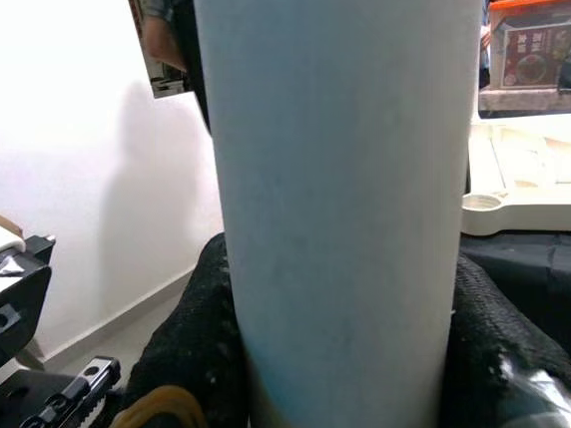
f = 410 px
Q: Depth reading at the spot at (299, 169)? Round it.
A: The camera depth at the spot at (299, 169) is 5 centimeters.
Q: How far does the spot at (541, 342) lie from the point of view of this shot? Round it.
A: From the viewpoint of this photo, the spot at (541, 342) is 6 centimeters away.
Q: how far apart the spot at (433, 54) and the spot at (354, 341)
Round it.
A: Taking depth into account, the spot at (433, 54) and the spot at (354, 341) are 4 centimeters apart.
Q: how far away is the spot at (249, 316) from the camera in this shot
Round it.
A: The depth of the spot at (249, 316) is 6 centimeters.
